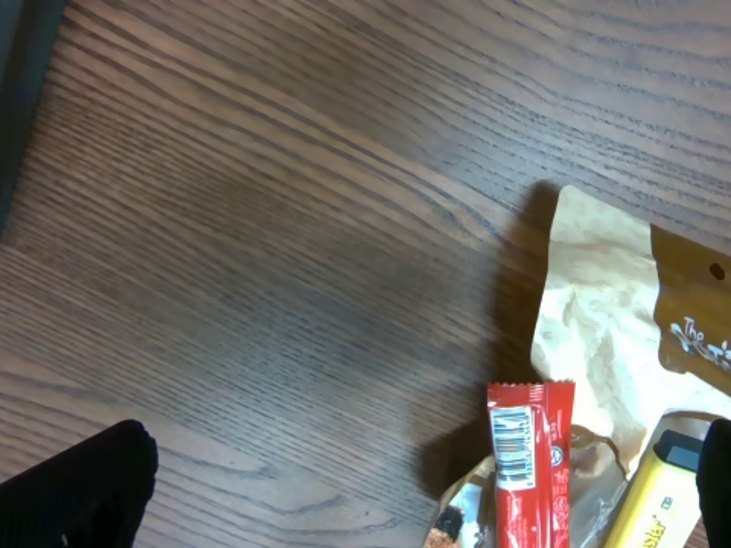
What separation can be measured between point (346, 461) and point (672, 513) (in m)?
0.144

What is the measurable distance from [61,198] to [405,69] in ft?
0.512

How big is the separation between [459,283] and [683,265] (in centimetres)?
9.1

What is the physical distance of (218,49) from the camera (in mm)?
206

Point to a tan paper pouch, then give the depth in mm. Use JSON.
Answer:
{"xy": [643, 329], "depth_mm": 177}

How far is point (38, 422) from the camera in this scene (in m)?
0.249

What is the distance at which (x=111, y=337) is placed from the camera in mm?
237

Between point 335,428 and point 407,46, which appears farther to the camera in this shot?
point 335,428

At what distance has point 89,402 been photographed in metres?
0.245

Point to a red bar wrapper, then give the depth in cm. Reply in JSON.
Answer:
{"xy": [527, 455], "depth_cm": 18.5}

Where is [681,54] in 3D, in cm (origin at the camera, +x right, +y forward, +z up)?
(13.2, 19.2, 9.2)

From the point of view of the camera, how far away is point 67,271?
0.757 feet

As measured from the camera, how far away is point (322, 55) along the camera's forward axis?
203 millimetres

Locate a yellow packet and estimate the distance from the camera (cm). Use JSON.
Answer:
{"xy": [658, 487], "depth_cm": 18.0}

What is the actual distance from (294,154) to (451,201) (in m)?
0.069

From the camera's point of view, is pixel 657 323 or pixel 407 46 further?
pixel 407 46

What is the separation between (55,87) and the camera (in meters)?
0.213

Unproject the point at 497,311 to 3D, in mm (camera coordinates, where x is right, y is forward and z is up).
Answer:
(60, 222, -17)

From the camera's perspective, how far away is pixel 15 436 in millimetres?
252

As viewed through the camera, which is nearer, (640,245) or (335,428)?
(640,245)
